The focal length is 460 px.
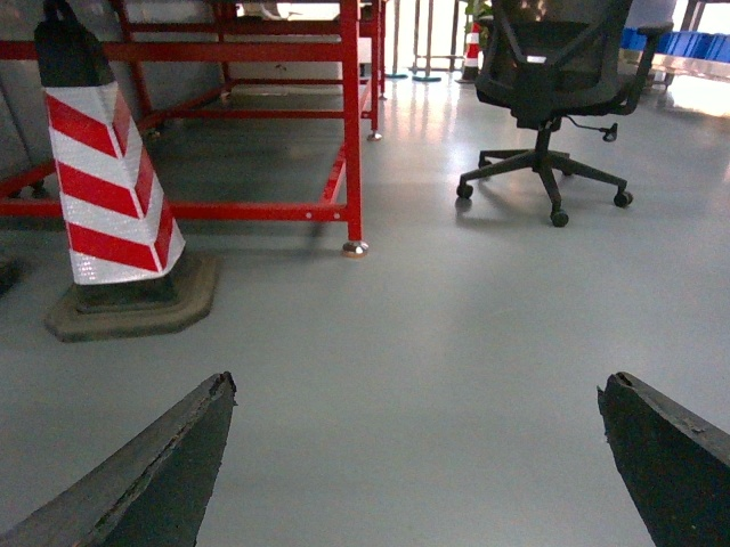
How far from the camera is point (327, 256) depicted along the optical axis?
137.7 centimetres

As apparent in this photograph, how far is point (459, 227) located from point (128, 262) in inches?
39.82

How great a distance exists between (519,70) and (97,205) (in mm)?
1264

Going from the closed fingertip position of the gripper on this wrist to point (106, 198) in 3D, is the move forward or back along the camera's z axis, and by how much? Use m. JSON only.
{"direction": "forward", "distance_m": 0.876}

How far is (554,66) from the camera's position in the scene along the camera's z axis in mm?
1386

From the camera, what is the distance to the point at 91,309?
1.065m

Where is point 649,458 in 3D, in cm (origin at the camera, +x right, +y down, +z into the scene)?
(5.0, 3.2, 8.3)

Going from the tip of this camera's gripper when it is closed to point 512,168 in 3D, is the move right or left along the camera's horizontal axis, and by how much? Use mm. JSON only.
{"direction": "right", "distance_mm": 531}

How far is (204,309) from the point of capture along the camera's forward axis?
3.619ft

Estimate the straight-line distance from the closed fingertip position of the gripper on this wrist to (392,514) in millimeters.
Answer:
672

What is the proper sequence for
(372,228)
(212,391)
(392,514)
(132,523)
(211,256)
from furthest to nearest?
(372,228), (211,256), (392,514), (212,391), (132,523)

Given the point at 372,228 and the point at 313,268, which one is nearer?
the point at 313,268

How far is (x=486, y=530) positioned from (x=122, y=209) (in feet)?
3.090

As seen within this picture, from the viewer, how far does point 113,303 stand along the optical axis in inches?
42.17

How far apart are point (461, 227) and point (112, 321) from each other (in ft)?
3.532

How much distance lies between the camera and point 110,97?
36.71 inches

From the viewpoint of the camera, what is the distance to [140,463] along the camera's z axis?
0.072 m

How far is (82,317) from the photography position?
1.053 m

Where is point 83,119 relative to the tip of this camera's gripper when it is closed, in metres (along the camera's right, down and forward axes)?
(-0.586, -0.355, 0.807)

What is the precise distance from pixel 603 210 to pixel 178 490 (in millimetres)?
1901

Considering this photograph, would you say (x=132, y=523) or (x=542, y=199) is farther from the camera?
(x=542, y=199)

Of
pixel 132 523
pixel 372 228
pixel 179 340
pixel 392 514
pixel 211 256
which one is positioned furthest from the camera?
pixel 372 228

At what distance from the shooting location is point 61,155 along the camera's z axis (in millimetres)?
929

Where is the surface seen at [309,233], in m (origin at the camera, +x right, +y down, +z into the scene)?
(-0.210, -0.172, 1.523)

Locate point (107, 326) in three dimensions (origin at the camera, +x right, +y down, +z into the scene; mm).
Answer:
(-599, 94, 1030)

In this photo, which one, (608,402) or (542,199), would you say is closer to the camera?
(608,402)

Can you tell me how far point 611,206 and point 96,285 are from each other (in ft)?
5.662
